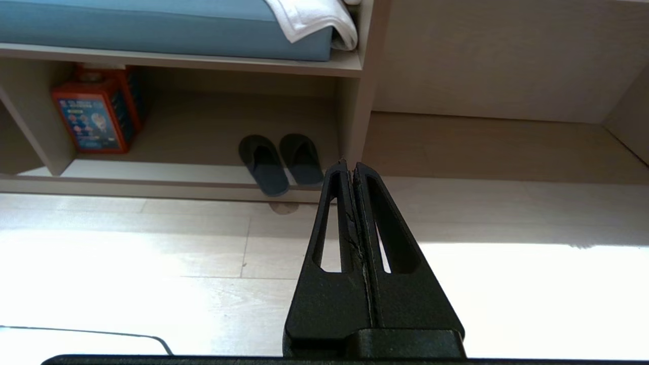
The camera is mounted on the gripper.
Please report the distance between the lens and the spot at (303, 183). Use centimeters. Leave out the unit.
93.3
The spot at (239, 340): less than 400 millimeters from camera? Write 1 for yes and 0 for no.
0
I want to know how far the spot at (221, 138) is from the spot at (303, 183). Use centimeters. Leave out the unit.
33.5
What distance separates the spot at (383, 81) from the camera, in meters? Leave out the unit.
1.273
